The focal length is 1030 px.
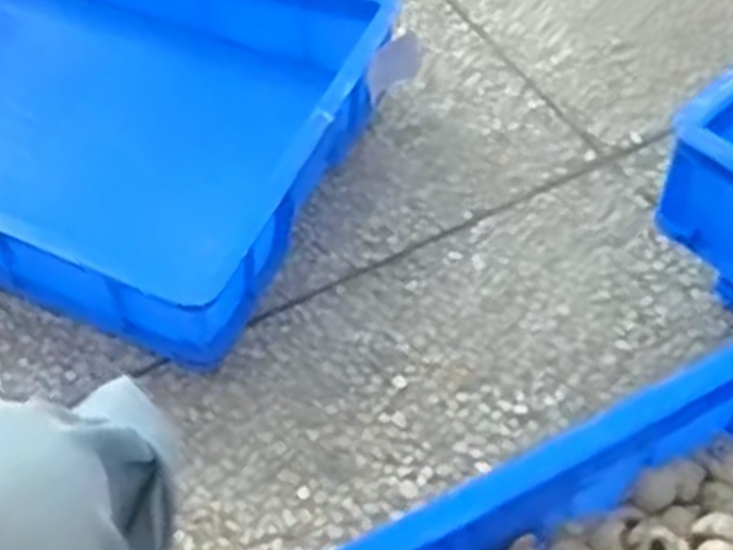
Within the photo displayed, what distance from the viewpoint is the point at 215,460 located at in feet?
2.802

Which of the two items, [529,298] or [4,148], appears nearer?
[529,298]

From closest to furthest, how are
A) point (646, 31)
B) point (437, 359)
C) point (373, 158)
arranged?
1. point (437, 359)
2. point (373, 158)
3. point (646, 31)

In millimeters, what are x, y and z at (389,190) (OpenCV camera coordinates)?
(22, -83, 1017)

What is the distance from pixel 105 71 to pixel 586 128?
0.501m

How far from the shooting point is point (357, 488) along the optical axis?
2.750 feet

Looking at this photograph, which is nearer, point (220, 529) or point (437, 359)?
point (220, 529)

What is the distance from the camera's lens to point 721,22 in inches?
45.92

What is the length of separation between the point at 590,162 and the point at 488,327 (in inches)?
8.85

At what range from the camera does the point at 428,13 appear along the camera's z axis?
115.3cm

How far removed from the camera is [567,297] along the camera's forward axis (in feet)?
3.100

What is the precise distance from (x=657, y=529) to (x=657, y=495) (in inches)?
0.76

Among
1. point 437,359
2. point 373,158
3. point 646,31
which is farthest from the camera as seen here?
point 646,31

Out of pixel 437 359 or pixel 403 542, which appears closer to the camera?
pixel 403 542

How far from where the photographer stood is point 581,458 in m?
0.612

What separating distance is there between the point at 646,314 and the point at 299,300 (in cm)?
30.5

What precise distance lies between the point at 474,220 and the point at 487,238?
0.077ft

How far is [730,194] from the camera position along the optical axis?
771mm

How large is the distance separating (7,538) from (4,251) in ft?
1.996

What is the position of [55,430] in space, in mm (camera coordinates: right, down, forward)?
(-120, 60, 394)

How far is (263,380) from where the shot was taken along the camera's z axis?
2.954 feet

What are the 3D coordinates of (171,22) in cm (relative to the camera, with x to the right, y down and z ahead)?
(-20.2, -26.2, 105.2)

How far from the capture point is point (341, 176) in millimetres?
1032
